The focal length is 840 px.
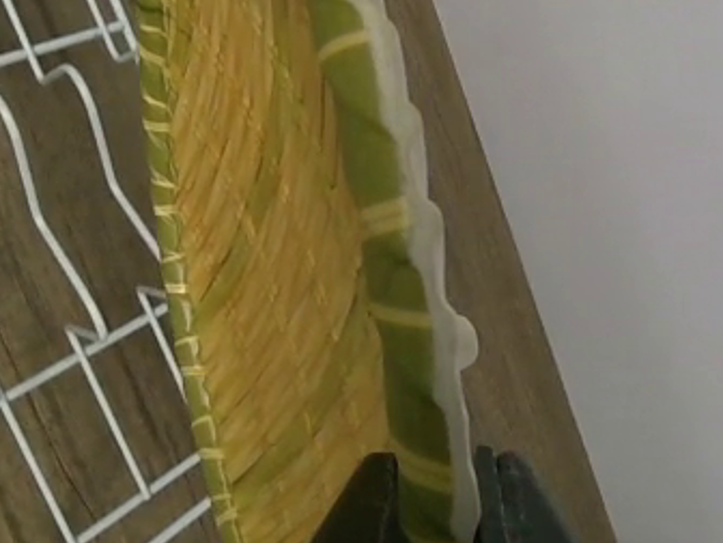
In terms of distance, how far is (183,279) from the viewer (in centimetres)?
20.3

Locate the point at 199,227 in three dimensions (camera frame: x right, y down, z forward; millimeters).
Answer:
(-36, -10, 190)

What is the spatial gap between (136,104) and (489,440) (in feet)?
0.926

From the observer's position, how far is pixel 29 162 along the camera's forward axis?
33.6 cm

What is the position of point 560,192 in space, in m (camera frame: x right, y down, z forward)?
(0.117, -0.046, 0.485)

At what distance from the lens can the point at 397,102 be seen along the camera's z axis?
2.73 inches

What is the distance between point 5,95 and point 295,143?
23.2 centimetres

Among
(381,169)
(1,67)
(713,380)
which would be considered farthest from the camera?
(713,380)

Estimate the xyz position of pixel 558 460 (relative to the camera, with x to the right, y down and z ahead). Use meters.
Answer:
(0.129, 0.122, 0.550)

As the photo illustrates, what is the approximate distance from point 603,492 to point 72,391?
378 millimetres

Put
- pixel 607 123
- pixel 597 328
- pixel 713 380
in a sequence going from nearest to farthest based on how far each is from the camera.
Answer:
pixel 607 123 → pixel 713 380 → pixel 597 328

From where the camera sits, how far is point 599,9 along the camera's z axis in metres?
0.413

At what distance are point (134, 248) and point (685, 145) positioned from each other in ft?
0.891

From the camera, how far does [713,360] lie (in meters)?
0.464

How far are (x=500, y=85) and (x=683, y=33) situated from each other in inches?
4.67

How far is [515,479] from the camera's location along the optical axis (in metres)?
0.083

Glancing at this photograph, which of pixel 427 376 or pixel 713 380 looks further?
pixel 713 380

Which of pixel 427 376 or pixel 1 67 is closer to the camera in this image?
pixel 427 376

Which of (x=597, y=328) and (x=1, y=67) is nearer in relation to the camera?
(x=1, y=67)

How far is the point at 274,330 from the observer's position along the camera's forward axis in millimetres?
163

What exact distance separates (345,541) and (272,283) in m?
0.092

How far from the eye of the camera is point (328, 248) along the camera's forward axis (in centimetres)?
13.8

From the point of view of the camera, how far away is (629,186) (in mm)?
450
